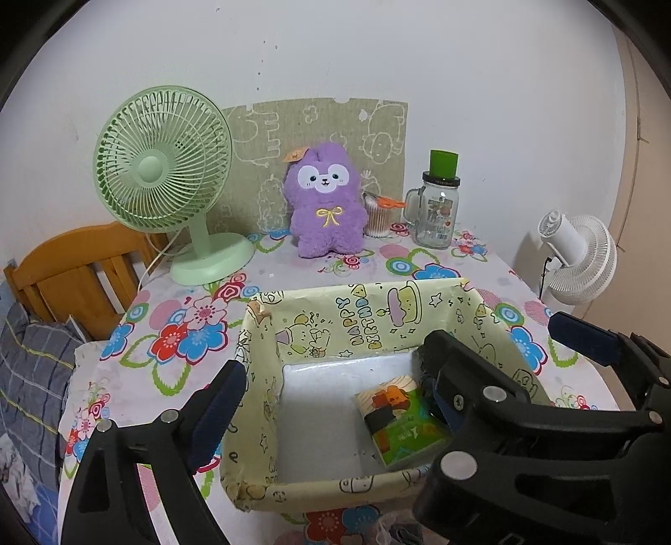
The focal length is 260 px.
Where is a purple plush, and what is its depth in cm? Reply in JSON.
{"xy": [326, 201], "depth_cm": 41.2}
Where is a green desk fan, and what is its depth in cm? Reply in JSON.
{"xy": [163, 168], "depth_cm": 23.8}
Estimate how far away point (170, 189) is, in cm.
26.1
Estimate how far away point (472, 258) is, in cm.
44.2
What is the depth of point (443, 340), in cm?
9.1
